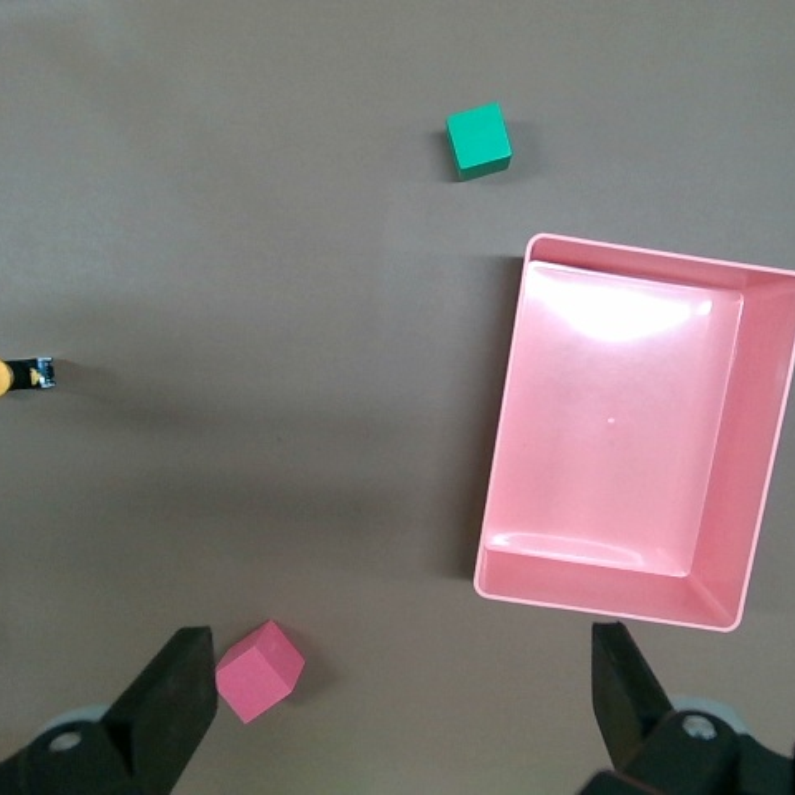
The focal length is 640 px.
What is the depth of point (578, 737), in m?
0.69
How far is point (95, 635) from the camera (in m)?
0.69
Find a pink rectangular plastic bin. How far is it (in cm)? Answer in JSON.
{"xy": [653, 356], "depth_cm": 64.0}
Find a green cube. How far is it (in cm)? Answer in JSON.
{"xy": [477, 131], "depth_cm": 57.0}
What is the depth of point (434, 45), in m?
0.61
